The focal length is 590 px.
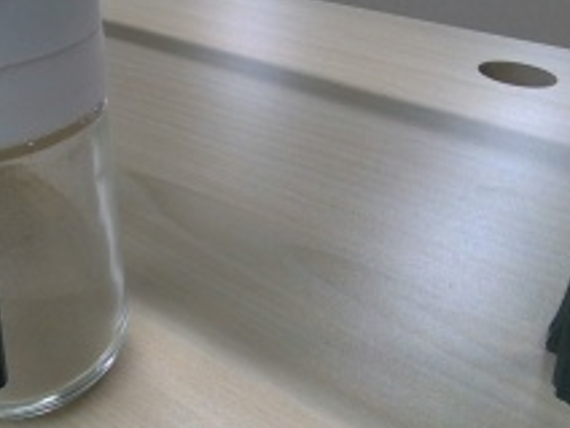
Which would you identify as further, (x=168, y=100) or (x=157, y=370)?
(x=168, y=100)

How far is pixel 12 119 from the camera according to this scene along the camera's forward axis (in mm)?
132

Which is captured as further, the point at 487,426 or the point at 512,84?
the point at 512,84

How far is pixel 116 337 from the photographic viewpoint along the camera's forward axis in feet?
0.63

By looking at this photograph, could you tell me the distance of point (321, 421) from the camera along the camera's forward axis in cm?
19.0

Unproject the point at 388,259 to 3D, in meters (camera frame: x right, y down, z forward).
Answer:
(0.045, 0.020, 0.265)

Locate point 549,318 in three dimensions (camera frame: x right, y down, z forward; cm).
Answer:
(10.4, 4.2, 24.2)

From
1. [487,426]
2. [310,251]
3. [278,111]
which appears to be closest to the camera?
[487,426]

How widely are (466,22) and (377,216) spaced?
142.7cm

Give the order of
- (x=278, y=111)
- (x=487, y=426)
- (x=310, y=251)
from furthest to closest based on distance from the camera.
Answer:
(x=278, y=111), (x=310, y=251), (x=487, y=426)

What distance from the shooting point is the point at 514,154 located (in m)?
0.36

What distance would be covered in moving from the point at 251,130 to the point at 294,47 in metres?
0.16

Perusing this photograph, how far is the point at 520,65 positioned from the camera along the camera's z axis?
1.617ft

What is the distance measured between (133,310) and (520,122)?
0.29 metres

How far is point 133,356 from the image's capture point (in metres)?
0.20

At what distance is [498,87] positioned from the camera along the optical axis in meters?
0.45

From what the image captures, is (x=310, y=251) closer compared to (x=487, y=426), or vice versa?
(x=487, y=426)

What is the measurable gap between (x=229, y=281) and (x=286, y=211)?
6.0cm

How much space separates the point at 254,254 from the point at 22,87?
14.4 cm

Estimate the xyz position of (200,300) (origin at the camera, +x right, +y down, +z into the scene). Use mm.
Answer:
(-34, 34, 231)

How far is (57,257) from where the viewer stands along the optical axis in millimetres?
157

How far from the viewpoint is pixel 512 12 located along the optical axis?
150.7cm

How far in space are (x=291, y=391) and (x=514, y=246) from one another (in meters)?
0.14
